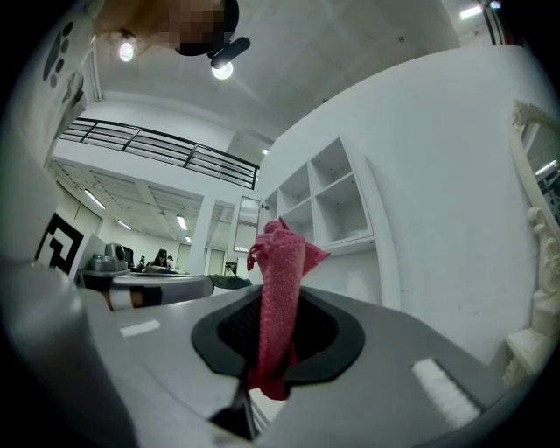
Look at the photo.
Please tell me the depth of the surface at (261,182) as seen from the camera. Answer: 270 cm
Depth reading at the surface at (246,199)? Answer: 130 cm
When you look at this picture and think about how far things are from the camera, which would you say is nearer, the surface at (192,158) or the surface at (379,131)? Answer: The surface at (379,131)
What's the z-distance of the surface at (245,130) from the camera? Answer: 357 cm
